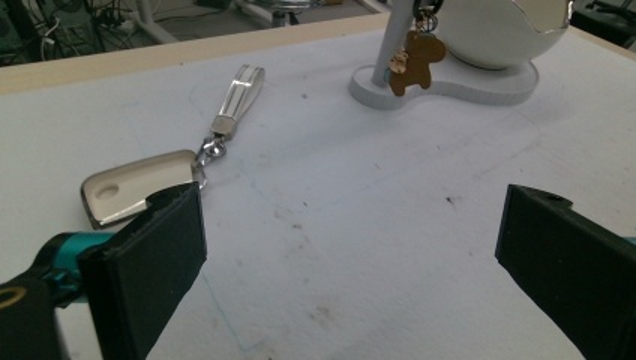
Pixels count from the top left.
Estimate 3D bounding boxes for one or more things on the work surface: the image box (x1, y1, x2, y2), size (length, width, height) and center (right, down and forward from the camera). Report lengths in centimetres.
silver key fob: [81, 64, 264, 230]; [17.2, 4.8, 2.0]; [-8.1, -2.9, 22.9] cm

